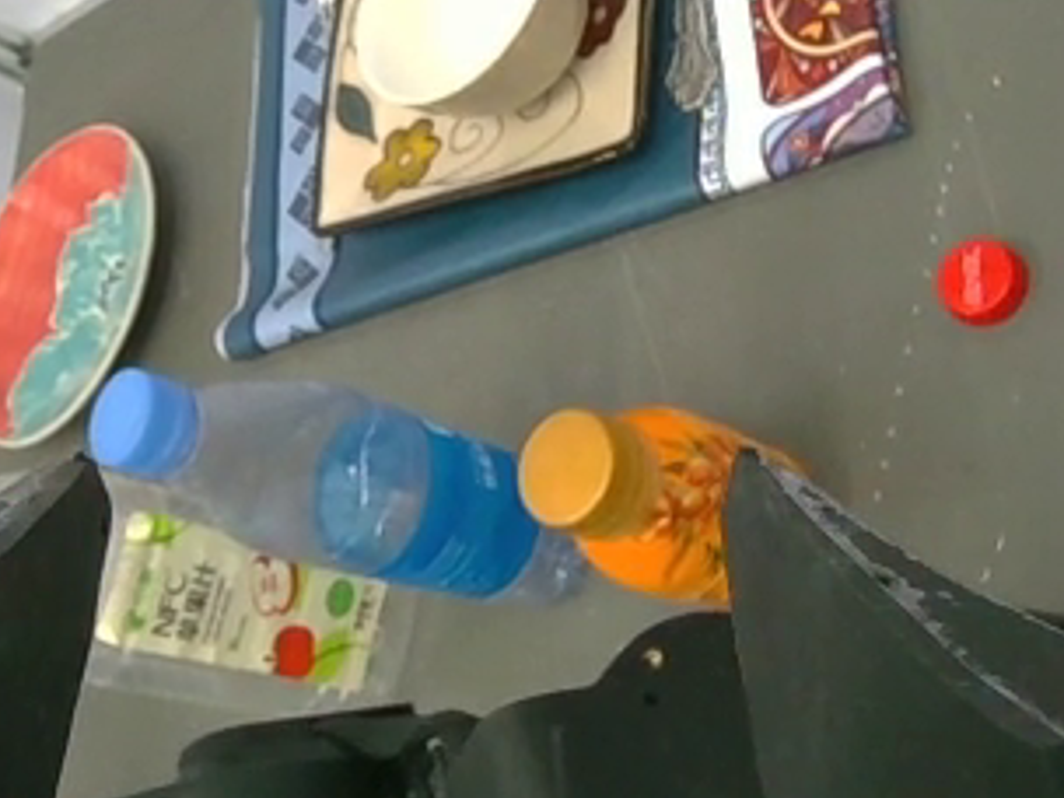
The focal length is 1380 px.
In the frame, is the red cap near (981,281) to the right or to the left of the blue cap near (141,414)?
Right
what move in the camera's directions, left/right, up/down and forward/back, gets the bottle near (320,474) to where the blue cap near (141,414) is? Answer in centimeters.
5 centimetres left, 2 centimetres up, 4 centimetres back
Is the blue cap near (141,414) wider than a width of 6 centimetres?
No
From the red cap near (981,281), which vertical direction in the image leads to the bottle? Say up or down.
Down
